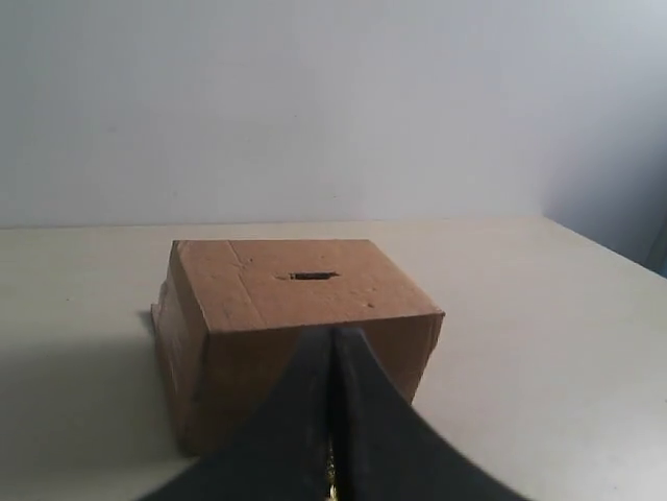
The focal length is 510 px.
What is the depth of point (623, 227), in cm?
120.1
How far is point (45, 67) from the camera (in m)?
0.542
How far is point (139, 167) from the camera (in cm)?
63.4
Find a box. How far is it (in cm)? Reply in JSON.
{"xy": [232, 310], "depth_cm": 34.9}
